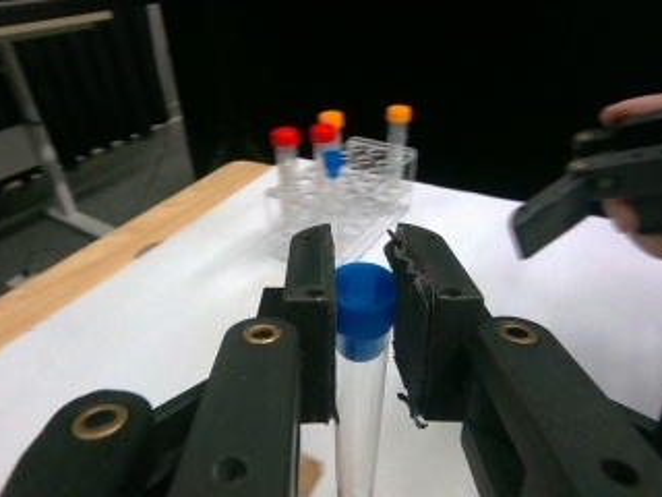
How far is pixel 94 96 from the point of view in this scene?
215.8 centimetres

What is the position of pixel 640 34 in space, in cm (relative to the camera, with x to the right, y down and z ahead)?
(45.9, -31.8, 67.4)

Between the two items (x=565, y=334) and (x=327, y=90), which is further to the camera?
(x=327, y=90)

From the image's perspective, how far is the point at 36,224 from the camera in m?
1.71

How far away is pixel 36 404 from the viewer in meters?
0.30

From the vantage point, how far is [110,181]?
2.04 m

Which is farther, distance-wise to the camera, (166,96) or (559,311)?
(166,96)

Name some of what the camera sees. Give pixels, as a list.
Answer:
- clear tube [363,359]

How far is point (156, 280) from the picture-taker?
419mm

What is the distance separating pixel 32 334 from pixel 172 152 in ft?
6.88

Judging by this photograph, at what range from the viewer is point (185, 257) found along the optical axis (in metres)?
0.45

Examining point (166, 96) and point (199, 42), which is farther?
point (166, 96)

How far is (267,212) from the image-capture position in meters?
0.52

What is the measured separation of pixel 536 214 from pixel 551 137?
0.69 metres

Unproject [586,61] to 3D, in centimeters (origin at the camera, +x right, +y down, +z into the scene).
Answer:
(41.0, -30.1, 72.6)

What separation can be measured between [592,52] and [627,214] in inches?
25.54

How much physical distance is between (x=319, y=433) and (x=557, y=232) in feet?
0.60

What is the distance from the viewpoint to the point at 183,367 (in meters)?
0.33
